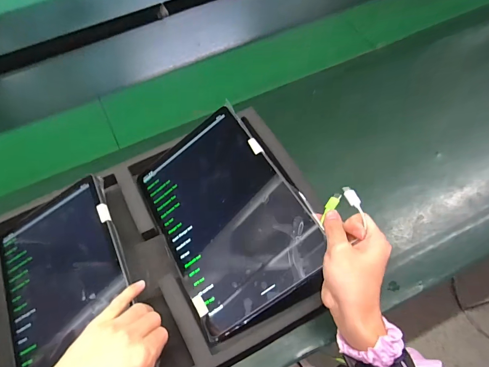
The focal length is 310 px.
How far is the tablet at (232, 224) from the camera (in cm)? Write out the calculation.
Edges: (218, 108), (315, 293)
Actual size ≈ 25.5 cm
Size in the image = sqrt((315 - 218)^2 + (293 - 108)^2) = 209 px
Depth = focal length * actual size / size in the image = 310 * 25.5 / 209 = 37.8 cm
